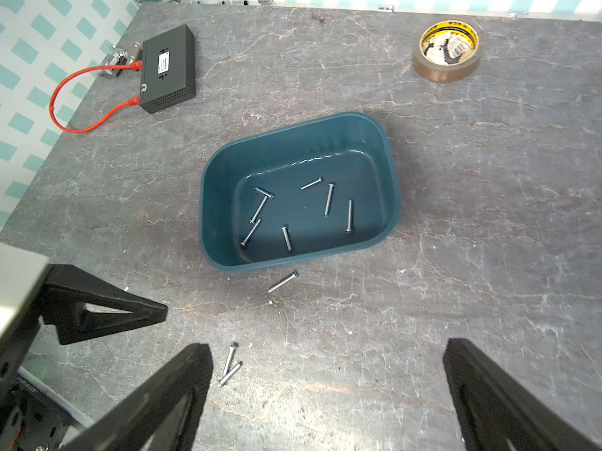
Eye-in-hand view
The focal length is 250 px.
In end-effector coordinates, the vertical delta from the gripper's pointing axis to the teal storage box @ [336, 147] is one centimetre up.
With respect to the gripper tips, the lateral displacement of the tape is eighteen centimetres right.
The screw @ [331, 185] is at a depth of thirty-six centimetres.
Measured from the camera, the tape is thirty-seven centimetres away.
